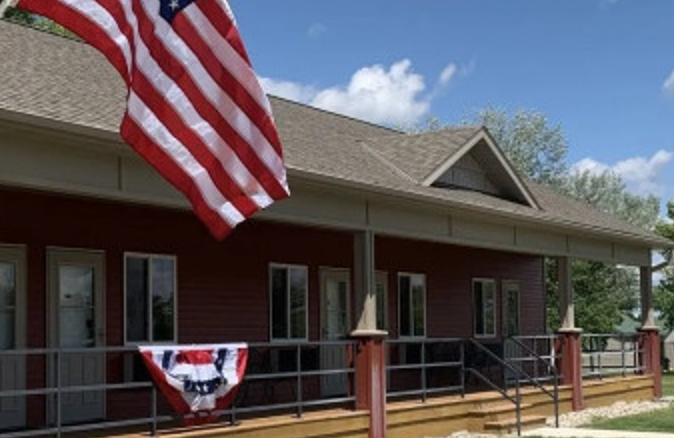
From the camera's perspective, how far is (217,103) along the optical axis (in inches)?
209

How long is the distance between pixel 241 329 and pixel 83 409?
3.19 metres

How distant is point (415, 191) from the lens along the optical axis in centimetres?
1627

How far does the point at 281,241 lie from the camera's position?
674 inches

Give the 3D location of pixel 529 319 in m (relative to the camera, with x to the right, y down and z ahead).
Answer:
(4.64, 2.42, 26.27)

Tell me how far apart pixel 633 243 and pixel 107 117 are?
53.1ft

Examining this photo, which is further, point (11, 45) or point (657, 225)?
point (657, 225)

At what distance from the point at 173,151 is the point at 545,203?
19.4 m

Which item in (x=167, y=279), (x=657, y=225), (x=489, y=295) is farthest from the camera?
(x=657, y=225)

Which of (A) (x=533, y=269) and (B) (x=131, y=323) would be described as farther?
(A) (x=533, y=269)

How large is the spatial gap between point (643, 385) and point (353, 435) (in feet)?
40.4

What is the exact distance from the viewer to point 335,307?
61.5 ft

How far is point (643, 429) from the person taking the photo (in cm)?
1786

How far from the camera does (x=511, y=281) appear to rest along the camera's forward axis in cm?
2541

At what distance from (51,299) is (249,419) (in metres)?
2.90

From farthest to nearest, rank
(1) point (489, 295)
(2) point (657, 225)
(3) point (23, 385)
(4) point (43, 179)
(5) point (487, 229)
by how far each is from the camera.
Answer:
(2) point (657, 225) > (1) point (489, 295) > (5) point (487, 229) > (3) point (23, 385) > (4) point (43, 179)

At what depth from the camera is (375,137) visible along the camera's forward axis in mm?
21845

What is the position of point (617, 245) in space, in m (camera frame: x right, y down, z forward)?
(6.33, 0.60, 24.66)

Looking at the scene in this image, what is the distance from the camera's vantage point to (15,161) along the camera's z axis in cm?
1016

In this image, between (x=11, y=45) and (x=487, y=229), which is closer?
(x=11, y=45)

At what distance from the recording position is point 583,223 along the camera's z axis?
22327 mm

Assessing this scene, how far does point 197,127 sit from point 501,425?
1328 centimetres

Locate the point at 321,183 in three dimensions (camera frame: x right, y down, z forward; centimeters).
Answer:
(-20, -45, 1382)
